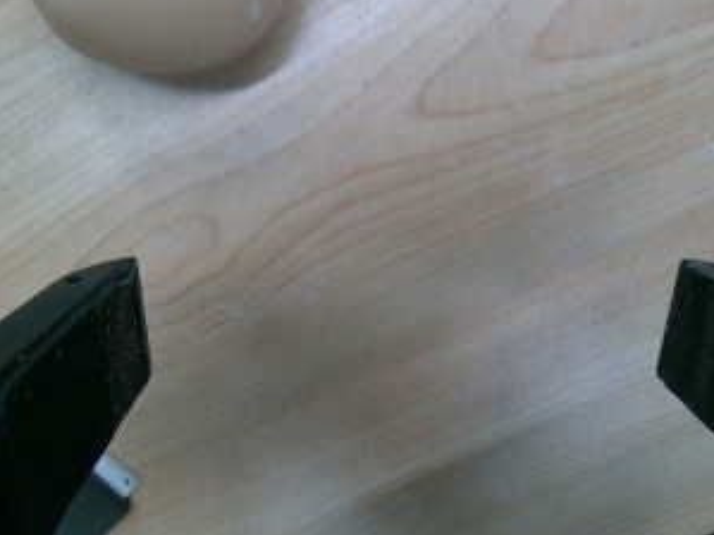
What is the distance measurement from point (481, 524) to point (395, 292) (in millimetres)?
65

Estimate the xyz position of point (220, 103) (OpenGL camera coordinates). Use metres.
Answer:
(-0.031, 0.037, -0.116)

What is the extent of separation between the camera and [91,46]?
98 mm

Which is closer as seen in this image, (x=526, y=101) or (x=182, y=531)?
(x=526, y=101)

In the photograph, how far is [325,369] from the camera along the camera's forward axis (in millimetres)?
126

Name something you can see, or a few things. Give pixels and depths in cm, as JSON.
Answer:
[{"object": "beige oval soap bar", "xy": [161, 20], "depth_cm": 9.2}]

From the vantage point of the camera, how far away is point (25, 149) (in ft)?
0.39

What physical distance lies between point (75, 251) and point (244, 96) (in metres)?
0.06

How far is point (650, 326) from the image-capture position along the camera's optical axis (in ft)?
0.40

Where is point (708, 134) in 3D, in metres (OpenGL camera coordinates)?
(0.078, 0.029, -0.115)

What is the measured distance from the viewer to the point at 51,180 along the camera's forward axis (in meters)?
0.12

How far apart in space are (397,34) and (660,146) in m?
0.06

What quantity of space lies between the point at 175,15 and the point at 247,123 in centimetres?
2.9

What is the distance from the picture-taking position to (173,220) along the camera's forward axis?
12.1 centimetres

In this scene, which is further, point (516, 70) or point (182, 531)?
point (182, 531)

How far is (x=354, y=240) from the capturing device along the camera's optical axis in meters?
0.12

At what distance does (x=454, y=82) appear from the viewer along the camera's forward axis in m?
0.11
